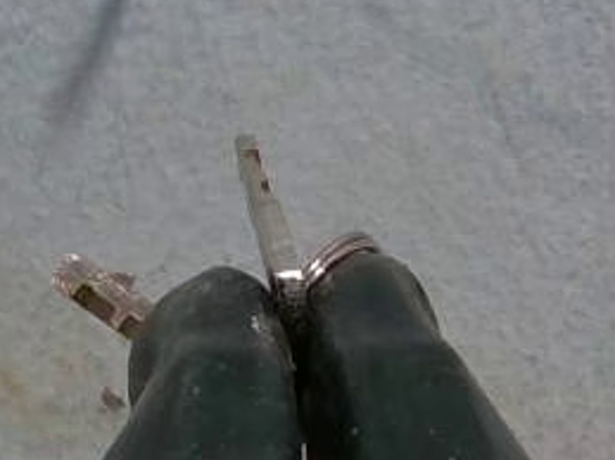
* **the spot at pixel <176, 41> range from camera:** 15.4 centimetres
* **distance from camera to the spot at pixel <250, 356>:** 7.7 centimetres
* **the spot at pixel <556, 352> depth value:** 15.4 centimetres
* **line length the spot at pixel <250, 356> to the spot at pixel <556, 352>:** 8.9 centimetres
